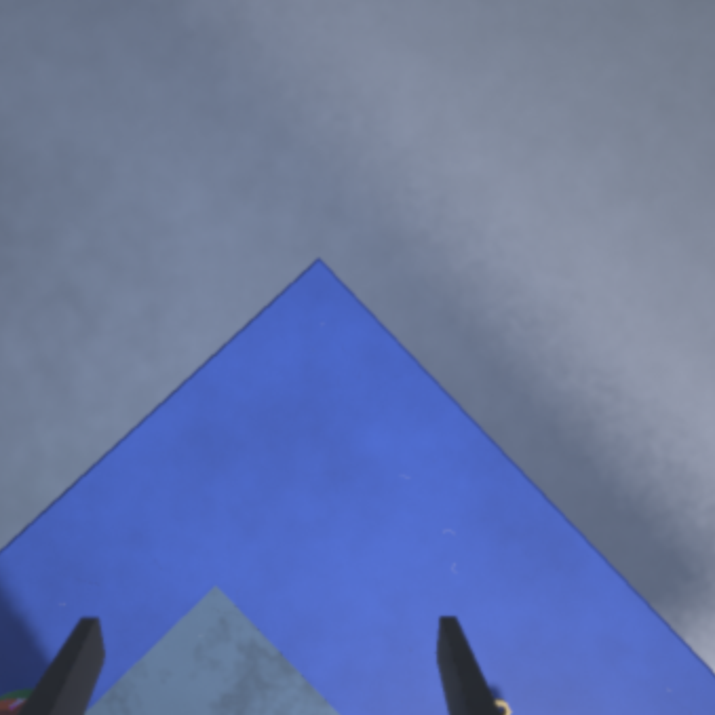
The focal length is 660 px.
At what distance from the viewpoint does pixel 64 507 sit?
0.312 metres

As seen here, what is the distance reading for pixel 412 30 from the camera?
1302mm

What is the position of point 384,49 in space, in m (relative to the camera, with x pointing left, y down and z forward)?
(-0.045, -0.551, 1.291)

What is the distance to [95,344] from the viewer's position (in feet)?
3.791

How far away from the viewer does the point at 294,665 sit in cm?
30.6

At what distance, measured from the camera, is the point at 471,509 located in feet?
1.070

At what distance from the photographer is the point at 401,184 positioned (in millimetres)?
1247

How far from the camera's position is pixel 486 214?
1248 mm

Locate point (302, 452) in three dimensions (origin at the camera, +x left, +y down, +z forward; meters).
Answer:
(0.028, 0.049, 0.325)

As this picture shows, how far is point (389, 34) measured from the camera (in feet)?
4.256

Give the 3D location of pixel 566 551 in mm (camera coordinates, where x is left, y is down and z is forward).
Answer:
(-103, 97, 325)

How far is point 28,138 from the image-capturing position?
1216 millimetres
